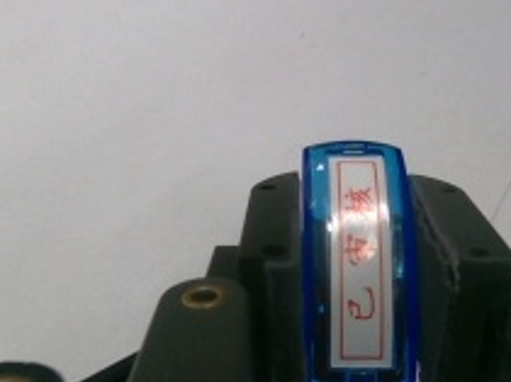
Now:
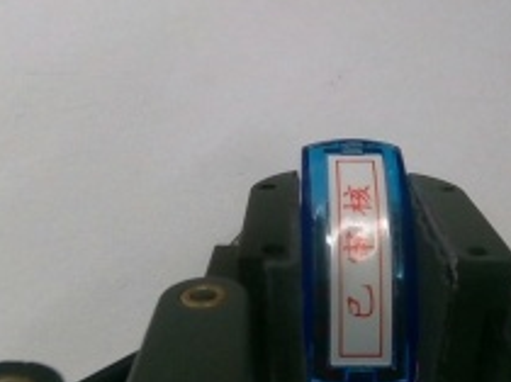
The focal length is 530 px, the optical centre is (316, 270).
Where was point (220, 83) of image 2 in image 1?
[188, 158]
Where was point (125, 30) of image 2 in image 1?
[106, 117]
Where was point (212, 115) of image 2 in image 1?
[183, 184]
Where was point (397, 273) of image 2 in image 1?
moved
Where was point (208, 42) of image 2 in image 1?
[177, 124]
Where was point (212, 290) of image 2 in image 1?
on the gripper
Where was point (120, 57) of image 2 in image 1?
[103, 139]
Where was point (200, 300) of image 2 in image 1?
on the gripper
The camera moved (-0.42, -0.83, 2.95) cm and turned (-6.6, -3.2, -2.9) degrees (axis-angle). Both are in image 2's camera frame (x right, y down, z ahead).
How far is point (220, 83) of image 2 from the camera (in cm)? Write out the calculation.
Same point in image 1: (188, 158)
Lens distortion: small
With the camera's turn undone = (188, 158) rotated by (6.6, 3.2, 2.9) degrees = (223, 88)
Disparity in y = 88 - 83 = 5 px, too small to triangulate
Depth: about 17.7 cm
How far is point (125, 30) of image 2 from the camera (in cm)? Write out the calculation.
Same point in image 1: (106, 117)
Lens distortion: small
With the camera's turn undone = (106, 117) rotated by (6.6, 3.2, 2.9) degrees = (141, 42)
Disparity in x = 141 - 125 = 16 px
Pixels from centre = 141 - 316 = -175 px
Depth = (focal length * move right - pixels from centre * move ahead) / disparity = (530 * (-0.42) - (-175) * 2.95) / 16 = (-222.6 - (-516.25)) / 16 = 293.65 / 16 = 18.4 cm
